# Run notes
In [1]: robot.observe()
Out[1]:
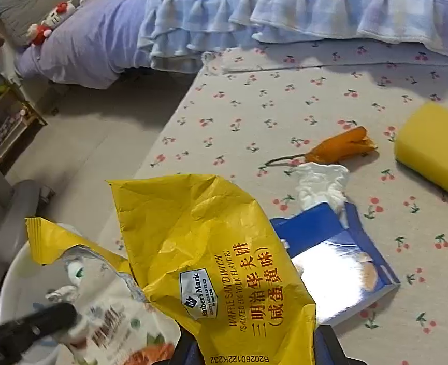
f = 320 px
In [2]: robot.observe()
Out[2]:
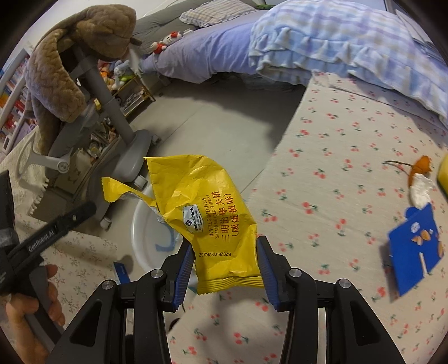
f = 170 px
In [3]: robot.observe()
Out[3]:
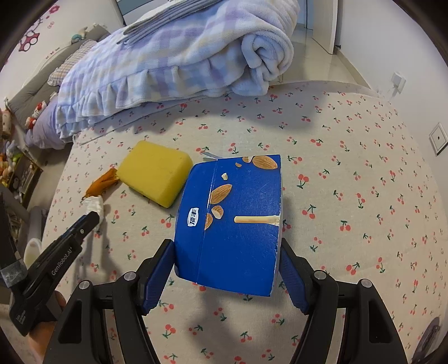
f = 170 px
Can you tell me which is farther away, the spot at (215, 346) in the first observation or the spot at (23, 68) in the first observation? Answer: The spot at (23, 68) in the first observation
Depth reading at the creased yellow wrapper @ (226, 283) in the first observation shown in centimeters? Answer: 11.0 cm
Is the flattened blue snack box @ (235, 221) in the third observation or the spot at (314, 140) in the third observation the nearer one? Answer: The flattened blue snack box @ (235, 221) in the third observation
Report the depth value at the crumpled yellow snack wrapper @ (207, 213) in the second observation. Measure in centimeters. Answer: 11.2 cm
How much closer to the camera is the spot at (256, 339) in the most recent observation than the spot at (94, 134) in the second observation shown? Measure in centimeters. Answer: 98.0 cm
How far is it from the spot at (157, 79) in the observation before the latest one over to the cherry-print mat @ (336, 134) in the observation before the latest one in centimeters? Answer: 177.5 cm
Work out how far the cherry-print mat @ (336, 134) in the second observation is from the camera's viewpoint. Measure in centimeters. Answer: 19.1 cm
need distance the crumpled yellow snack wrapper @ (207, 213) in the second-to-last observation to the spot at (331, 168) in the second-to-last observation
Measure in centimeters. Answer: 15.8 cm
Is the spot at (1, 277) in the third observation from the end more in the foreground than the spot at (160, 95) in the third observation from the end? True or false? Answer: True
